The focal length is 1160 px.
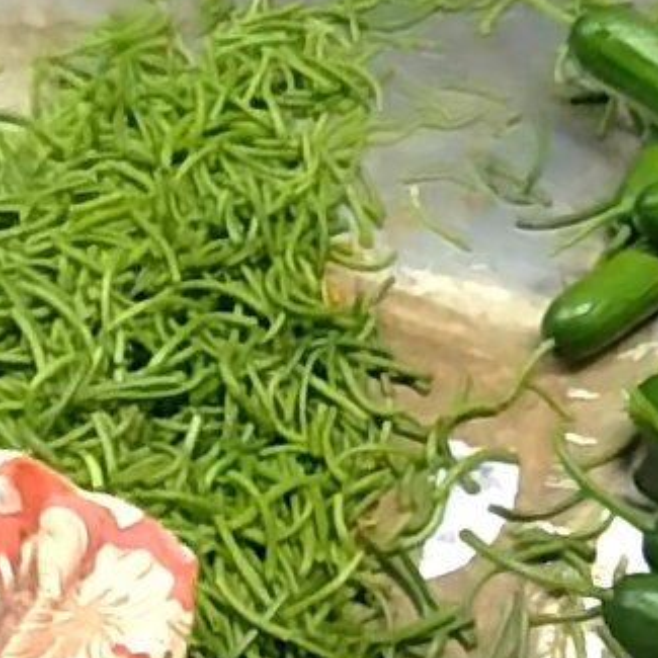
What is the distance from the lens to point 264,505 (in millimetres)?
458

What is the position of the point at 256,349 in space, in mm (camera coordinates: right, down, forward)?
(-31, 10, 497)

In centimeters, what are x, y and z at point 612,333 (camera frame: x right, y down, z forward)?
(12.3, 0.3, 51.2)

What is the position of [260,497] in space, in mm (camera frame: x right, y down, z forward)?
(-27, 67, 457)

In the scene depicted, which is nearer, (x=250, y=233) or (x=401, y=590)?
(x=401, y=590)

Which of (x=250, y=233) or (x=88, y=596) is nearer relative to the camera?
(x=88, y=596)

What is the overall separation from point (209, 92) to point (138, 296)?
136 millimetres

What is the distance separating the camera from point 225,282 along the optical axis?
1.676ft

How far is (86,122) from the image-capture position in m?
0.574

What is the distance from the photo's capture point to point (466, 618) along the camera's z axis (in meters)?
0.453

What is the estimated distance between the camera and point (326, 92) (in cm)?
59.8

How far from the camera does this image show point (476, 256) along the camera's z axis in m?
0.559

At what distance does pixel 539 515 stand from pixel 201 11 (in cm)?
32.3

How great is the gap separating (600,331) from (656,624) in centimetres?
15.9

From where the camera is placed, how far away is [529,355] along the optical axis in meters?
0.522

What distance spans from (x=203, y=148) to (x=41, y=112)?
8.6 cm

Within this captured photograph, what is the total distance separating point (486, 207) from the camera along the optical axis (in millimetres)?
574

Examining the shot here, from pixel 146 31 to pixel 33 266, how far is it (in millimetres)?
172

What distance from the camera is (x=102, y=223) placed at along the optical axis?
0.519 metres

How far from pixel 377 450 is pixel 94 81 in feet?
0.793

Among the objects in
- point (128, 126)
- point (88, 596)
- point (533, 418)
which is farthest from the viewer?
point (128, 126)

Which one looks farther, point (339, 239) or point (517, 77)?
point (517, 77)

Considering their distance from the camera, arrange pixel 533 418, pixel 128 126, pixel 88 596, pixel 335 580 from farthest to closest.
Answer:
pixel 128 126, pixel 533 418, pixel 335 580, pixel 88 596
